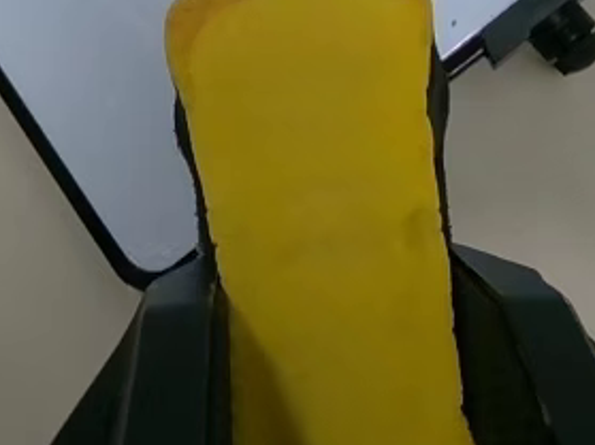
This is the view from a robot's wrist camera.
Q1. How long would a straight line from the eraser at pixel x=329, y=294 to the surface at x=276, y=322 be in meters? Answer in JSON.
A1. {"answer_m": 0.006}

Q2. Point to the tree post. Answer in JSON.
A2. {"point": null}

